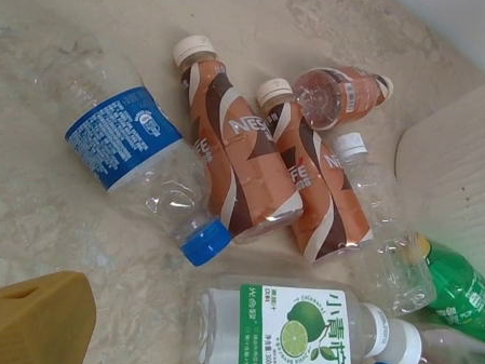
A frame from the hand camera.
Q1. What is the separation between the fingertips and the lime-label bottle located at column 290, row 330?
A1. Distance is 8.1 inches.

